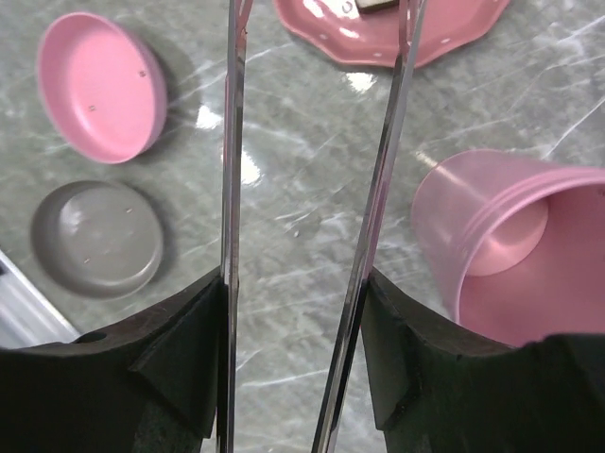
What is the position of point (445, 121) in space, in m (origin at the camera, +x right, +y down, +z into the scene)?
(0.106, -0.081, 0.289)

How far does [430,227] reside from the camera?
236 mm

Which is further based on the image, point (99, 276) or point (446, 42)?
point (99, 276)

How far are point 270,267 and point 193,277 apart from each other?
0.257 feet

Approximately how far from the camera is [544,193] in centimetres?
15.1

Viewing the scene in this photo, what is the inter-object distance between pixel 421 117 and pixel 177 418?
0.271 metres

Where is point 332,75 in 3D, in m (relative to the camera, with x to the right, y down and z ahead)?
(0.018, -0.117, 0.292)

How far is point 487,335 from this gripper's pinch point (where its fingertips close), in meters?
0.134

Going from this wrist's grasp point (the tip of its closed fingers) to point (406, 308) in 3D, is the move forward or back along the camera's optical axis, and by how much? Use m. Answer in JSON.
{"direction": "back", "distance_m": 0.053}

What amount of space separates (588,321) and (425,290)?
136 millimetres

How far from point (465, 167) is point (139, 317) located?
22.4 centimetres

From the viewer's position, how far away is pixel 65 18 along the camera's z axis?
276 mm

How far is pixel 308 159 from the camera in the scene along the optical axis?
0.312 metres

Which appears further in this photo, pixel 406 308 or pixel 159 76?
pixel 159 76

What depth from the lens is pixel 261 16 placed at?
28.8cm

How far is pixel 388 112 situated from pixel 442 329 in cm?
24.4

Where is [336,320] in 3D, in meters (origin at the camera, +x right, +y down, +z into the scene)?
(0.025, 0.090, 0.347)

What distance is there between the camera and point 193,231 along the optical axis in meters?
0.344

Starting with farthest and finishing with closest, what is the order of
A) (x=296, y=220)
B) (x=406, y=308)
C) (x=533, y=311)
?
(x=296, y=220)
(x=533, y=311)
(x=406, y=308)

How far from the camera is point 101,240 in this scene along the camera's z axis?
1.143 feet

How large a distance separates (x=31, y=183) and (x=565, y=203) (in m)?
0.465

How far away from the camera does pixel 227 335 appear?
0.419 feet

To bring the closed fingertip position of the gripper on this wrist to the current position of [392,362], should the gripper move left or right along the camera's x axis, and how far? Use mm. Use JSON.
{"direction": "right", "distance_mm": 24}

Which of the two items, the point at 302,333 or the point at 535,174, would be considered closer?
the point at 535,174

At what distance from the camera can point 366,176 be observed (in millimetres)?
309

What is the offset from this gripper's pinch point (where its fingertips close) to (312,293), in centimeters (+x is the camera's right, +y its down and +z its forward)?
(0.8, 4.5, 19.4)

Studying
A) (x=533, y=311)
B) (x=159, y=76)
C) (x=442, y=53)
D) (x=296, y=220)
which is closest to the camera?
(x=533, y=311)
